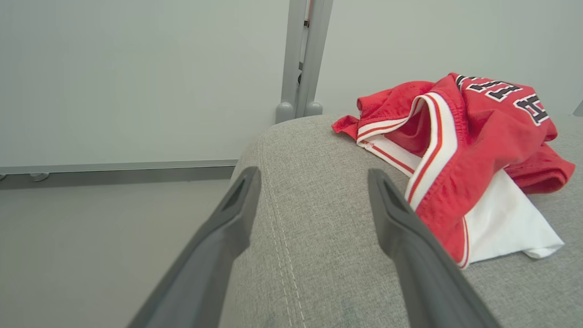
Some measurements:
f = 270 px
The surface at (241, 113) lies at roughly 60.8 cm from the camera.
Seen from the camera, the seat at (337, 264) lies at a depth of 17.1 cm.
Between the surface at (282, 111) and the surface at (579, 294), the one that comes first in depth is the surface at (579, 294).
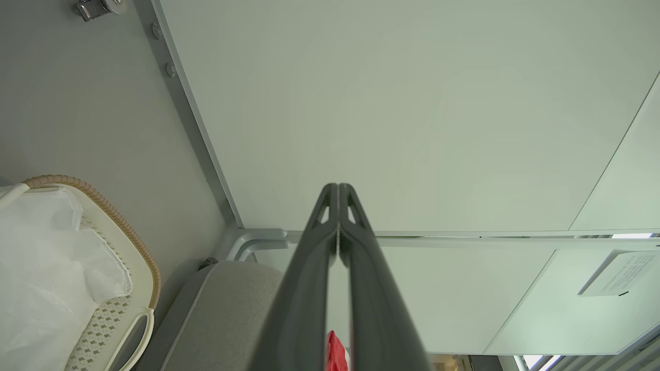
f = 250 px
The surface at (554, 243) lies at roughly 75.4 cm from the camera.
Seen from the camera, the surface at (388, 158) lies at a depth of 70.7 cm.
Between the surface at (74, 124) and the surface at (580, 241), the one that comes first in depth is the surface at (74, 124).
